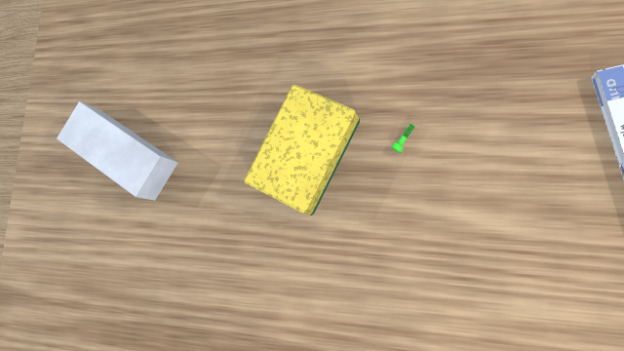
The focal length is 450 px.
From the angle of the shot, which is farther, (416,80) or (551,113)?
(416,80)

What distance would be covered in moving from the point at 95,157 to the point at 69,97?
0.346 ft

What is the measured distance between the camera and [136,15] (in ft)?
1.555

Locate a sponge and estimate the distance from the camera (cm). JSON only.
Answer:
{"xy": [302, 149], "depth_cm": 37.0}

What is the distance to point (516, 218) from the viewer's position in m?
0.346

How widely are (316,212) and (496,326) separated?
0.547ft

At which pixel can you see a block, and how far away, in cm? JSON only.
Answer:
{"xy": [117, 151], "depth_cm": 41.5}

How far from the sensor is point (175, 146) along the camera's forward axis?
43.6 centimetres

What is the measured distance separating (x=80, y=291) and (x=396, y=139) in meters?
0.336

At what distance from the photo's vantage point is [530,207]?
1.131 feet

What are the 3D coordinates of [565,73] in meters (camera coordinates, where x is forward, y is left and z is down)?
(0.354, -0.201, -0.081)

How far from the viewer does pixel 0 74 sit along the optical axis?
5.662ft

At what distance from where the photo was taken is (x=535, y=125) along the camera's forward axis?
353 millimetres

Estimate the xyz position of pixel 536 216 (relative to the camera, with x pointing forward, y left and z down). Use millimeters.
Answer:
(343, -172, 32)

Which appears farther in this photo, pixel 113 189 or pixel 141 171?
pixel 113 189

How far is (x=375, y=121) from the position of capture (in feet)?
1.272

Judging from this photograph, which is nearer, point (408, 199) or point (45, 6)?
point (408, 199)

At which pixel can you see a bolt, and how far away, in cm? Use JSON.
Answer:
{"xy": [403, 139], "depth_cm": 37.2}

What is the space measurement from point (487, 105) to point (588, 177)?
0.304 feet

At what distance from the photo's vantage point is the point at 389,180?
0.376 m
